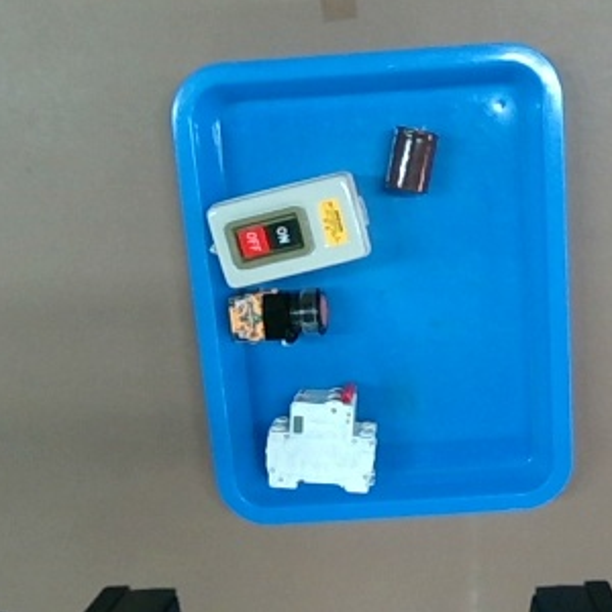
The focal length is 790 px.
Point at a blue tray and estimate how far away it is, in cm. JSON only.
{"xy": [451, 341], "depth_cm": 58.9}
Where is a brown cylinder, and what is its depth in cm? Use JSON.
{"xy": [415, 145], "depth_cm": 53.4}
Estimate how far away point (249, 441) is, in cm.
59.5
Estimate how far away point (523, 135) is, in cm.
55.4
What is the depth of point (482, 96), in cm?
55.1
